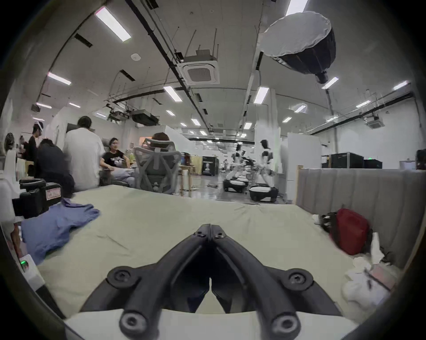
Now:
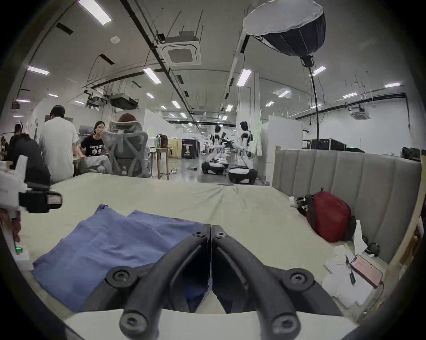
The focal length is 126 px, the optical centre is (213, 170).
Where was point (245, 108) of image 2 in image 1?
[263, 125]
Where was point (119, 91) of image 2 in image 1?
[140, 108]
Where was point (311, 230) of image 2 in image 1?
[334, 244]
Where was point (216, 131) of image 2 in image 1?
[237, 149]
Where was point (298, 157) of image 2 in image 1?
[320, 176]
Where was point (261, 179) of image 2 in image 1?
[282, 197]
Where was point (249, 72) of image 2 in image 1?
[267, 89]
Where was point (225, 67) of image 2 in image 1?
[242, 85]
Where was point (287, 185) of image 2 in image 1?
[309, 203]
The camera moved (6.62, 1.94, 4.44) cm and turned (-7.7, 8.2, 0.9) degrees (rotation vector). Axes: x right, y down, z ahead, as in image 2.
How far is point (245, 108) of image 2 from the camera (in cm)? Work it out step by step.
Match in image 1: (263, 125)
Lens distortion: too large to triangulate
Estimated depth ≈ 556.0 cm
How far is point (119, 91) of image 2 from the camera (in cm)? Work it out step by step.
Match in image 1: (140, 108)
Lens distortion: too large to triangulate
Estimated depth ≈ 486.2 cm
